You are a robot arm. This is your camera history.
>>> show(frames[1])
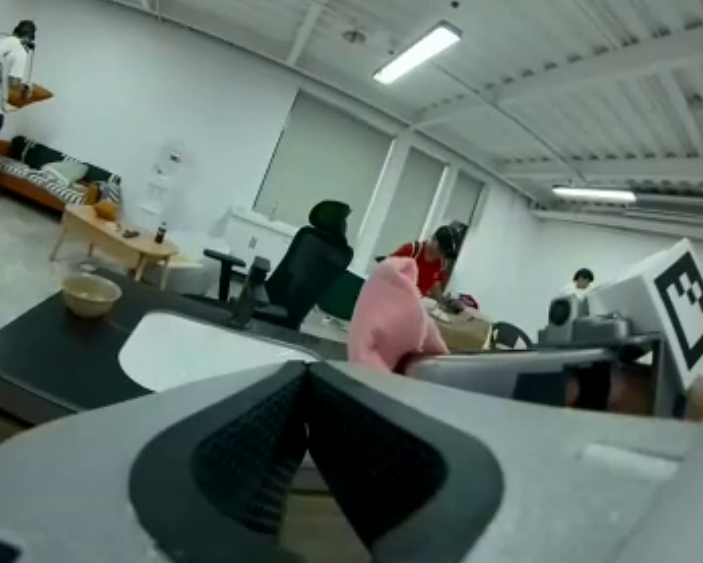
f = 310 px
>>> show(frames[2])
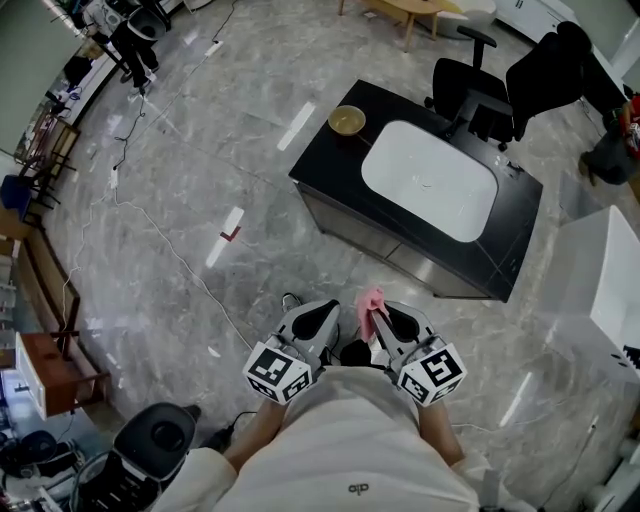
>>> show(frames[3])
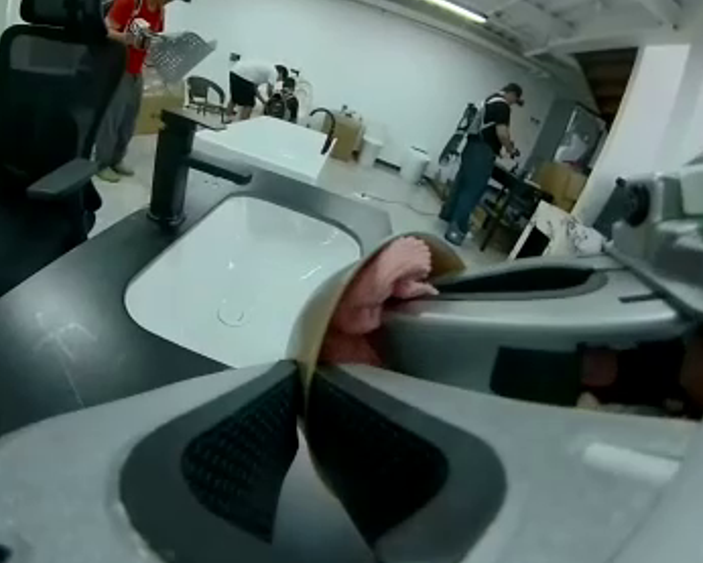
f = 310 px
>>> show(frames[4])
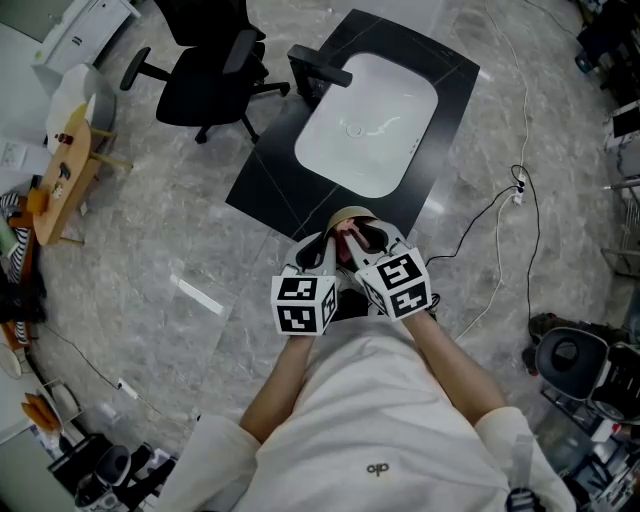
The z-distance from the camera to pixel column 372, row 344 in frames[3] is 12 centimeters.
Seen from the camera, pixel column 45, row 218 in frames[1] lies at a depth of 217 centimeters.
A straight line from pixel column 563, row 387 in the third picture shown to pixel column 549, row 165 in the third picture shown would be 351 centimeters long.
